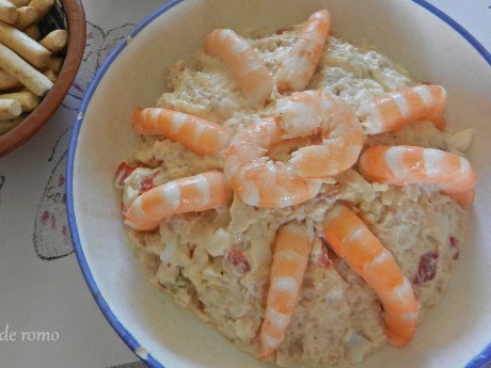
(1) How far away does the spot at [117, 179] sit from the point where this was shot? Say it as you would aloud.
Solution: Sixteen inches
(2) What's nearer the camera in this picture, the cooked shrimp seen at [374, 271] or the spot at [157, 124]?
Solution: The cooked shrimp seen at [374, 271]
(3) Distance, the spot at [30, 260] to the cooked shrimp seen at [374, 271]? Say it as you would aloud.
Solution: Seven inches
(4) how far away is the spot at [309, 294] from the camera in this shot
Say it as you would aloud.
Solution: Fourteen inches
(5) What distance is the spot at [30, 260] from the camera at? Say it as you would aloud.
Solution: Sixteen inches
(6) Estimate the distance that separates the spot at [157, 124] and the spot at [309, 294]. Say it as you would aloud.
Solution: Five inches
